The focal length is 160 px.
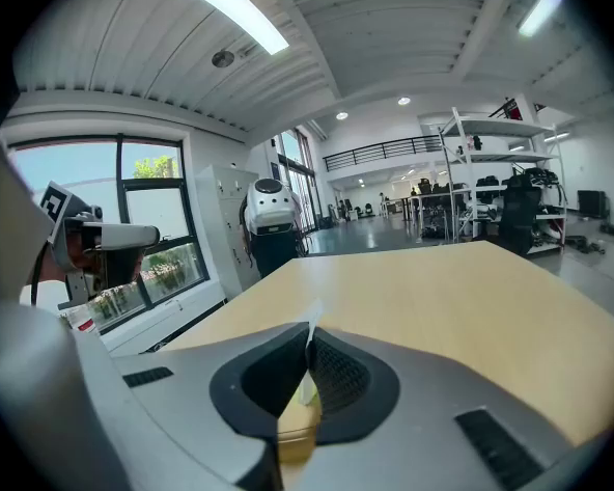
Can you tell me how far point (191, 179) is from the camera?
1777mm

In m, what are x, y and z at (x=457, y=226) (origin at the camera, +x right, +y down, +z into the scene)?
(2.029, -0.266, 1.604)

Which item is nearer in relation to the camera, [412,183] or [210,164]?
[210,164]

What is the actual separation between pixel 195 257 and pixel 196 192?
0.940 metres

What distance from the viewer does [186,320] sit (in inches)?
60.30

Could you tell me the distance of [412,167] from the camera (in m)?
3.759

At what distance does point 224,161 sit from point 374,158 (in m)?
3.920

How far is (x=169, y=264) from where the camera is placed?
1733mm

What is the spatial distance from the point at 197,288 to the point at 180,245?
0.620 metres

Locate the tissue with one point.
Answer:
[311,323]

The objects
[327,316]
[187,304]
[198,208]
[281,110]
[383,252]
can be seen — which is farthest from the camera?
[281,110]

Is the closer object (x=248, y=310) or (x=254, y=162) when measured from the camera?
(x=248, y=310)

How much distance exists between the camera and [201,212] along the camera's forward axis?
1828 mm

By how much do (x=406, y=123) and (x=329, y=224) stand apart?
3.865 meters

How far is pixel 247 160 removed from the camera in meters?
2.677

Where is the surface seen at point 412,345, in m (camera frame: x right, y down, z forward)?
(0.173, 0.165, 0.202)

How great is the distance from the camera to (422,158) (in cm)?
360.4

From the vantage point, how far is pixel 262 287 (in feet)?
1.929

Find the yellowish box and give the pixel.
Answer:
(295, 433)
